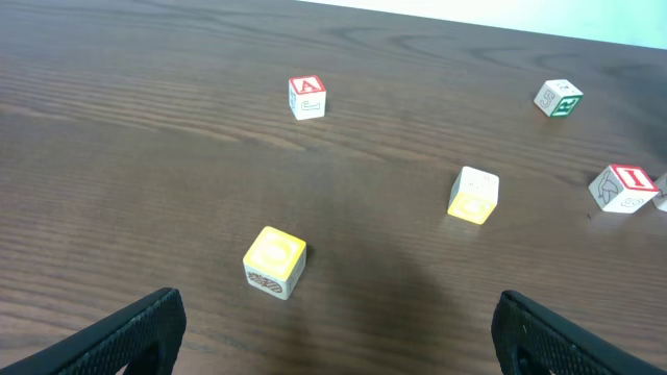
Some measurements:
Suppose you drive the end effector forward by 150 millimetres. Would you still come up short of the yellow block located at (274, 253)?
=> No
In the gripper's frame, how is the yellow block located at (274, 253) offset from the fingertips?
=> 37 millimetres to the left, then 55 millimetres down, then 98 millimetres forward
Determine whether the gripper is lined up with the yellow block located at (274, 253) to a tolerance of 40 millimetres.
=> No
